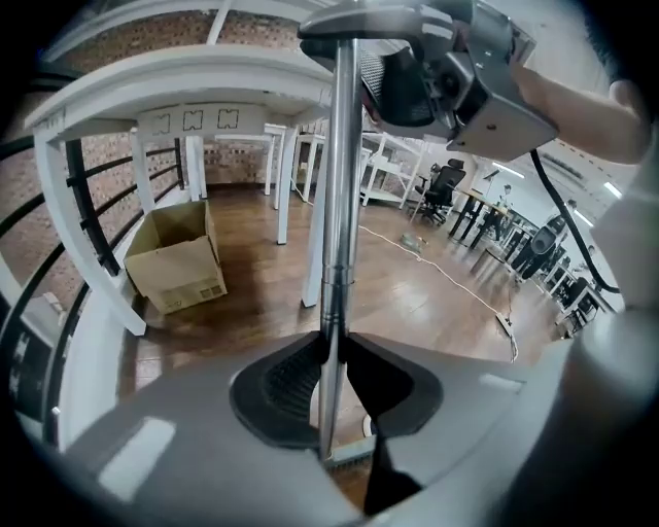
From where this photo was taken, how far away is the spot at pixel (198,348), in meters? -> 0.392 m
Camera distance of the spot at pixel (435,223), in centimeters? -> 250.3 cm
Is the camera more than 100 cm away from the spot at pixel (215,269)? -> no
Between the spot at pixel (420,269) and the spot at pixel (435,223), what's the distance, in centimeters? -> 199.4 cm
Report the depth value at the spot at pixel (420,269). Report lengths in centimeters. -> 109.8 cm
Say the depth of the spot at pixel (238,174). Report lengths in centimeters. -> 162.2 cm
